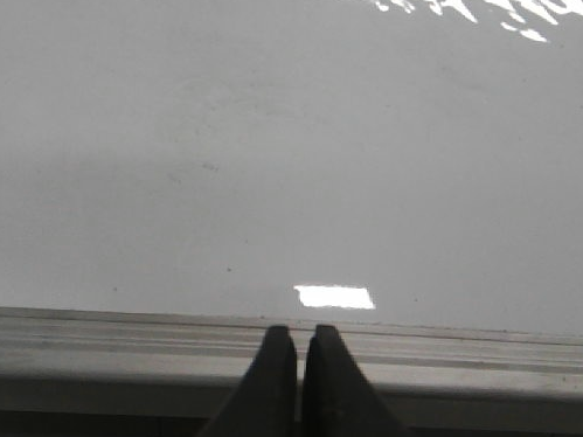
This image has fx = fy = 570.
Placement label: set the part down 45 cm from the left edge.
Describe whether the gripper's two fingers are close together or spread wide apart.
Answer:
The two fingers are close together, with only a narrow gap between them.
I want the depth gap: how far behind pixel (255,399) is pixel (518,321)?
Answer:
11.1 centimeters
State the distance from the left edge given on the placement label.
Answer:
The label gives 45 cm from the left edge.
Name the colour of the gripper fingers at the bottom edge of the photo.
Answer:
Black
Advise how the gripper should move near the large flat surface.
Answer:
Move slowly and keep the fingertips from scraping or knocking the surface.
